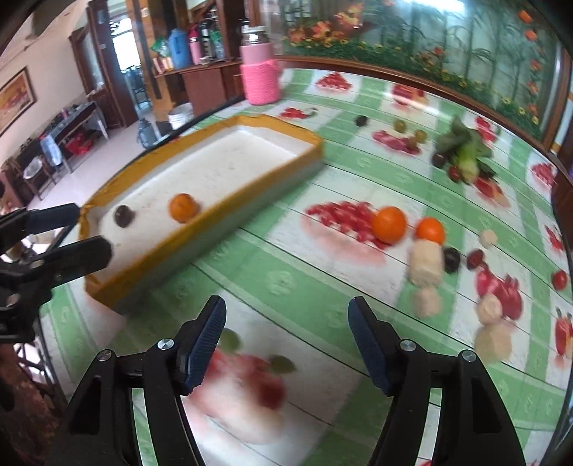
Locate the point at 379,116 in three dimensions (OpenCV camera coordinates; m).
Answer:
(0.191, -0.241, 0.394)

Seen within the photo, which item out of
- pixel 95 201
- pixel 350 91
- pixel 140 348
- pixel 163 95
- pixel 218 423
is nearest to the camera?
pixel 218 423

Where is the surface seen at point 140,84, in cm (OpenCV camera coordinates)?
(-275.0, -286.7, 295.1)

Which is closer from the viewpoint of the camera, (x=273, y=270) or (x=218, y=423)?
(x=218, y=423)

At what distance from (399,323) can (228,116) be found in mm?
458

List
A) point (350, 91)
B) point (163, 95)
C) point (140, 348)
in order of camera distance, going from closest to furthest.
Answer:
point (140, 348)
point (350, 91)
point (163, 95)

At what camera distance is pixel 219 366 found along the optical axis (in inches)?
5.63

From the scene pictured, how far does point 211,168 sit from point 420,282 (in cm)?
28.6

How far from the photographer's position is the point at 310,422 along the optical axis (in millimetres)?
115

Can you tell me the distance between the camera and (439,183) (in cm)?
26.0

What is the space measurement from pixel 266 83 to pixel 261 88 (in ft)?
0.047

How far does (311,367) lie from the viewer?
142mm

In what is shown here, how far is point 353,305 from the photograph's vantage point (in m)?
0.108

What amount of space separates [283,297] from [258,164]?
0.184 metres

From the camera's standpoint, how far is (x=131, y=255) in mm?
209

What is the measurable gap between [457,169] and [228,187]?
326mm

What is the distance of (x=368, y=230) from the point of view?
216 millimetres

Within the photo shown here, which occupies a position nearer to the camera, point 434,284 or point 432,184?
point 434,284

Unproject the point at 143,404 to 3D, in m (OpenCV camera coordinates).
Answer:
(-0.118, 0.140, 0.118)

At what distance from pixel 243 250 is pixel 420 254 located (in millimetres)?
158

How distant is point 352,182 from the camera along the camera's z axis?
26.1 centimetres

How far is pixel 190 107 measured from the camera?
160.5 centimetres

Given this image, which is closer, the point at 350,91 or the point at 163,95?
the point at 350,91
